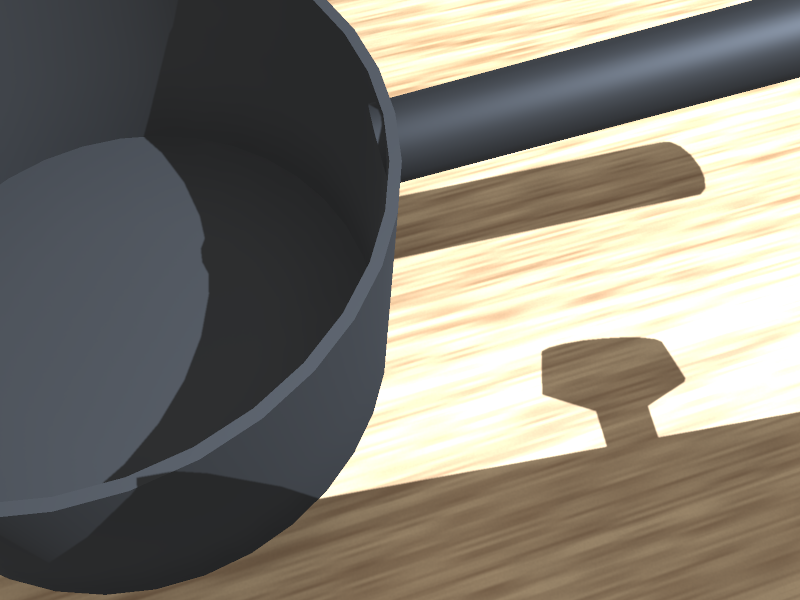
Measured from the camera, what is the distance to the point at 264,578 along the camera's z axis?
0.869 feet

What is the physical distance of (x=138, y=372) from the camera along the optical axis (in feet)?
0.951

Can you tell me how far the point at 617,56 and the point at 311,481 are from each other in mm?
139

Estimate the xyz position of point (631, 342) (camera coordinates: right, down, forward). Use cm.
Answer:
(7.7, 1.4, 30.3)

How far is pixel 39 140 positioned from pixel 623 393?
0.218 m

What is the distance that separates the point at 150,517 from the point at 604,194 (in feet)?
0.667

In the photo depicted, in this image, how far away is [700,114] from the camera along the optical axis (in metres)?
0.349

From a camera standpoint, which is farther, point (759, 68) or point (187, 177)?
point (187, 177)

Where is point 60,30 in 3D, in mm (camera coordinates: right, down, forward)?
(-106, -84, 285)

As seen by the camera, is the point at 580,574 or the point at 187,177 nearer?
the point at 580,574

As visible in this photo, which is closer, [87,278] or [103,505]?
[103,505]

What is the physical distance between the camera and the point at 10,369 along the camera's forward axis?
28.9 centimetres

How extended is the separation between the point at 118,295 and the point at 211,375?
4.4cm

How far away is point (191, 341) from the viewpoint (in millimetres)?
295

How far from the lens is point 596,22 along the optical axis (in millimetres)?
370

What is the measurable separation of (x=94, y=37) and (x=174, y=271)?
7.9cm

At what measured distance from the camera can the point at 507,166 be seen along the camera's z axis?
13.22 inches

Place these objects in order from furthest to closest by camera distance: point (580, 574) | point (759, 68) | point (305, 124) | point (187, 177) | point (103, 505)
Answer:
point (187, 177)
point (305, 124)
point (580, 574)
point (759, 68)
point (103, 505)

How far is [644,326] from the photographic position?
30.6 centimetres

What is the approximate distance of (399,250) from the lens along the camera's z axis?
0.318 metres

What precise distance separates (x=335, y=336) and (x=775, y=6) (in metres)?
0.134

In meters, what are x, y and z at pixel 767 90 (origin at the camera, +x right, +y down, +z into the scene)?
(0.143, -0.082, 0.356)

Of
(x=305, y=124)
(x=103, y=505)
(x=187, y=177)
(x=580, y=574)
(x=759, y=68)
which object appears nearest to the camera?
(x=103, y=505)
